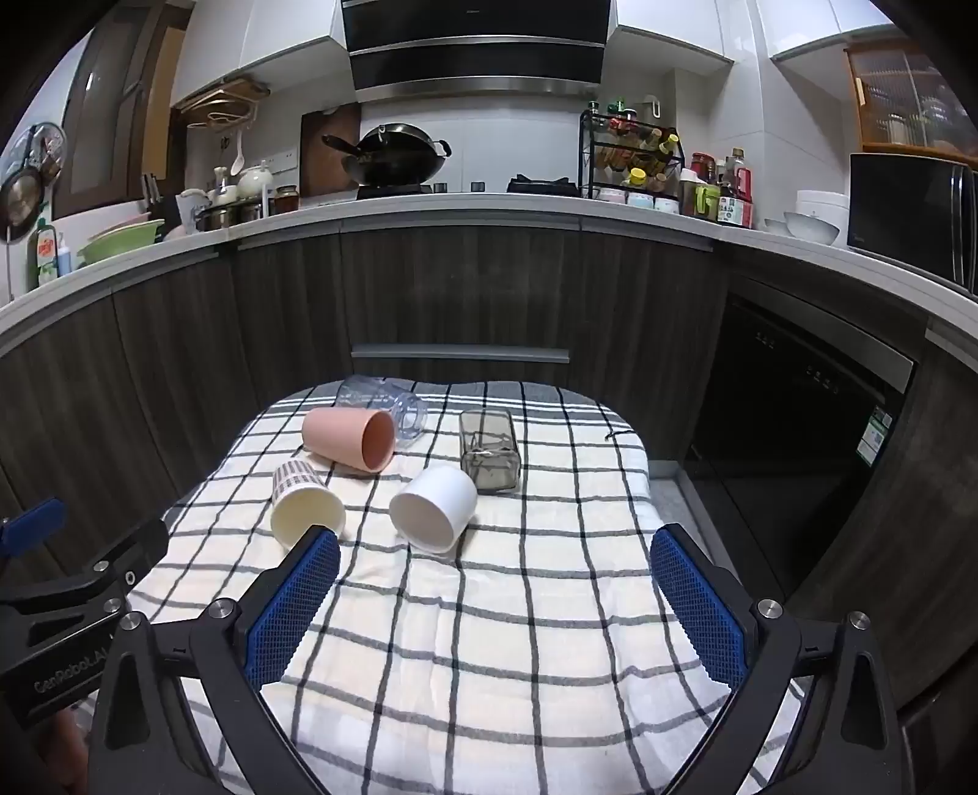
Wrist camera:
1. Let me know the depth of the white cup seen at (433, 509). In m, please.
about 0.308 metres
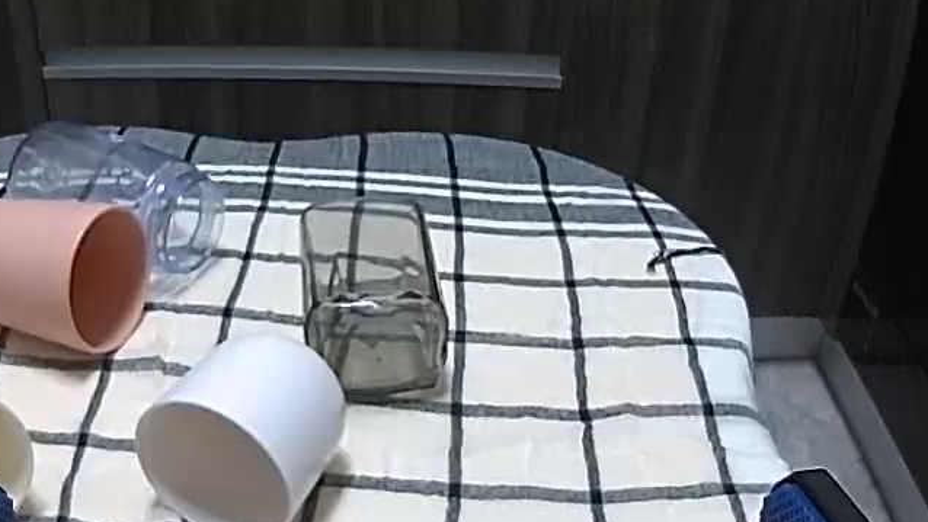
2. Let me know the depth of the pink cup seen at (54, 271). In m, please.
about 0.403 metres
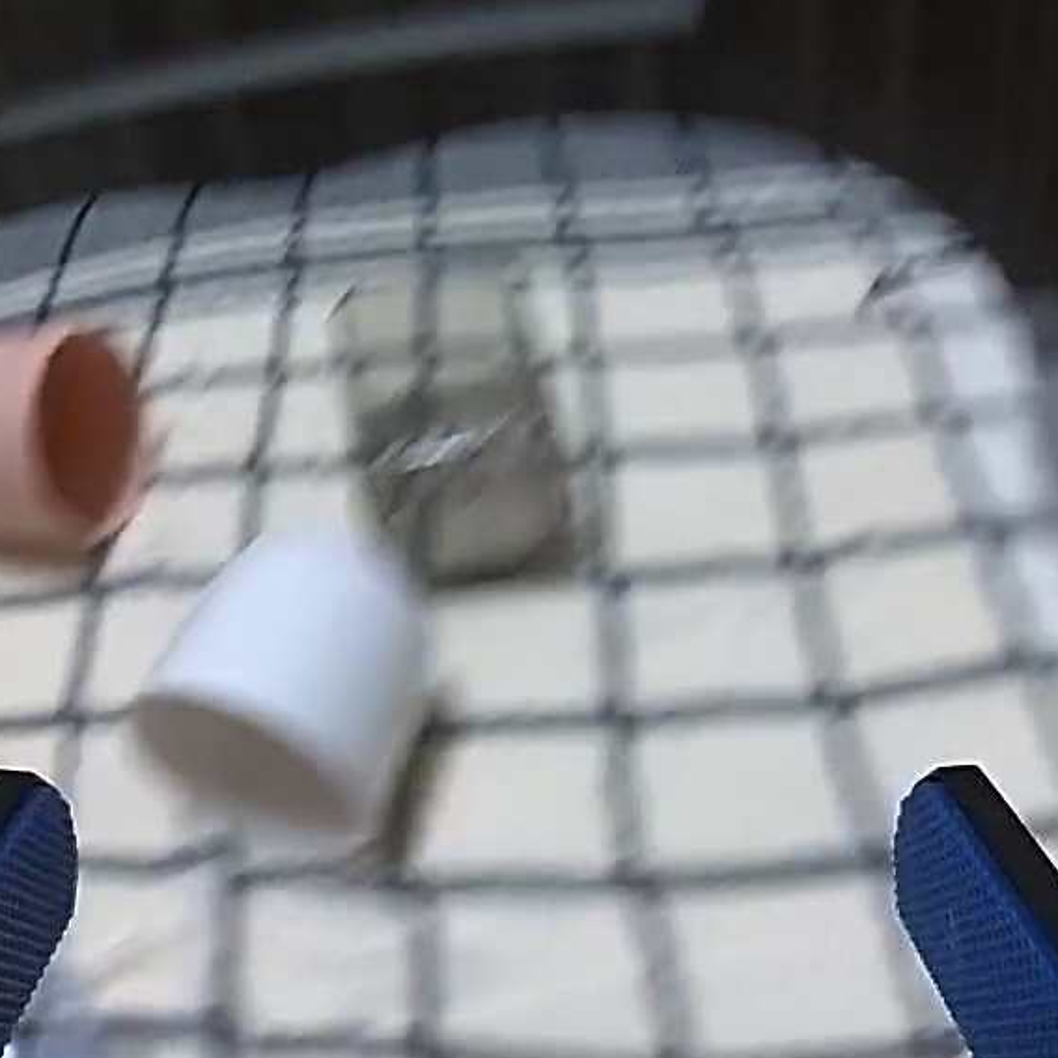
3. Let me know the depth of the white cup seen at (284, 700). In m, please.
about 0.256 metres
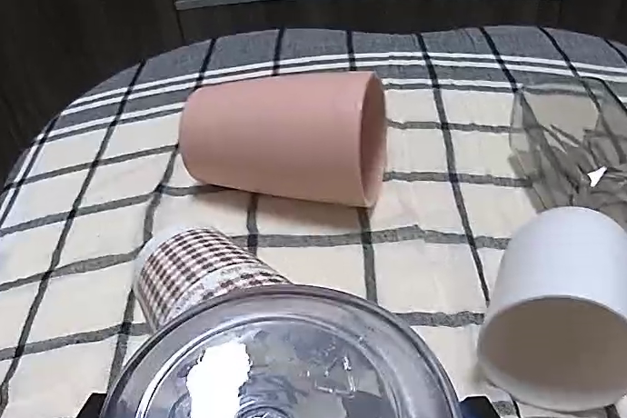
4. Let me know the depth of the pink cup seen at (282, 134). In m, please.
about 0.280 metres
